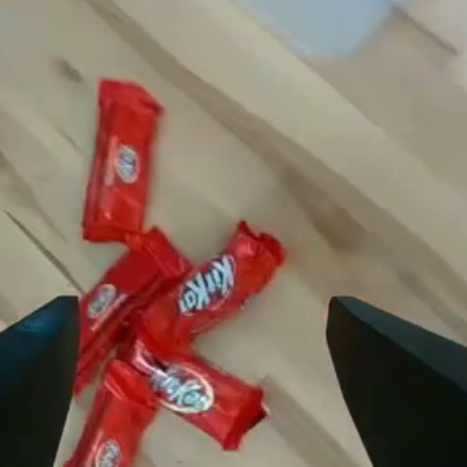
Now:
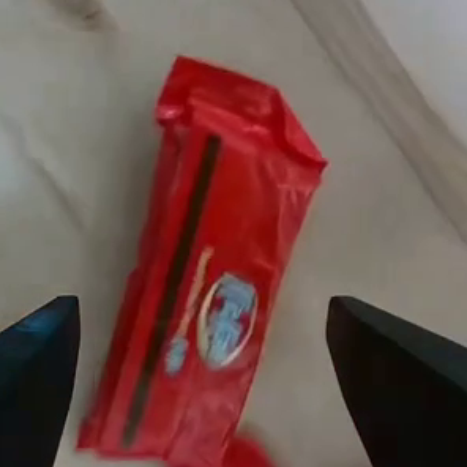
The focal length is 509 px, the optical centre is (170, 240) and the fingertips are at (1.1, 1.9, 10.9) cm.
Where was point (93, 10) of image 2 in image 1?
[76, 74]
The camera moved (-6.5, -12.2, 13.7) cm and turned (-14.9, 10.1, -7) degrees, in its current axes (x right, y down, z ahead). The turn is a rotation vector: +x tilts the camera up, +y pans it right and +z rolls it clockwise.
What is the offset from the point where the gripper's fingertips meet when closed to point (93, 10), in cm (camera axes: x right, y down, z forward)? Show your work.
In image 1: (76, 74)
Lens distortion: small
Corrected for the turn = (76, 74) rotated by (14.9, -10.1, 7) degrees = (-7, -123)
Disparity in y = -123 - 10 = -133 px
Pixels from centre = -123 - 240 = -363 px
Depth = (focal length × move down - pixels from centre × move ahead) / disparity = (509 × (-12.2) - (-363) × 13.7) / (-133) = (-6209.8 - (-4973.1)) / (-133) = -1236.7 / (-133) = 9.3 cm
Right of the camera = (x - centre x) × depth / focal length = (93 - 170) × 9.3 / 509 = -1.4 cm
Down from the camera = (y - centre y) × depth / focal length = (10 - 240) × 9.3 / 509 = -4.2 cm
Offset = (right, down, depth) - fingertips = (-1.4, -4.2, 9.3) - (1.1, 1.9, 10.9) = (-2.5, -6.1, -1.6) cm
Between the fingers? no
